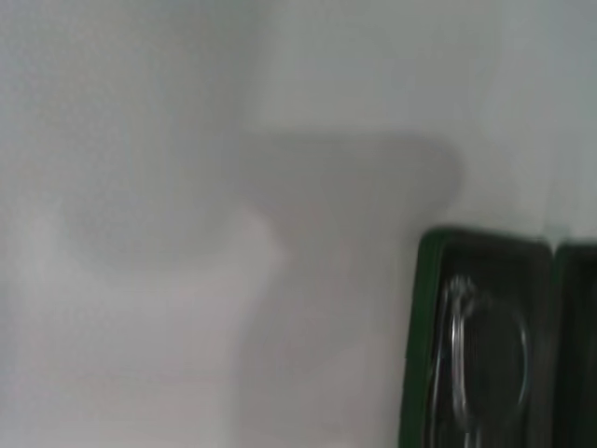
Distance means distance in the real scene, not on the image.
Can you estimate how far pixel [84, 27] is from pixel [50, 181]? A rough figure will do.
0.06 m
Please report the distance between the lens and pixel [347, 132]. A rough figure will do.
0.25 m
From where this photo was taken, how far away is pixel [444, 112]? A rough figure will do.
0.27 m
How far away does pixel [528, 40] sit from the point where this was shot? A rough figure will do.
0.29 m
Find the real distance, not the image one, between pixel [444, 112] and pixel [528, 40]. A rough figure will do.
0.06 m
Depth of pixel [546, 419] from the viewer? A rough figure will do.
0.26 m
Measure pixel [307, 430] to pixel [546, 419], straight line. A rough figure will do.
0.11 m
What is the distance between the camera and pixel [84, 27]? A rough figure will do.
0.21 m
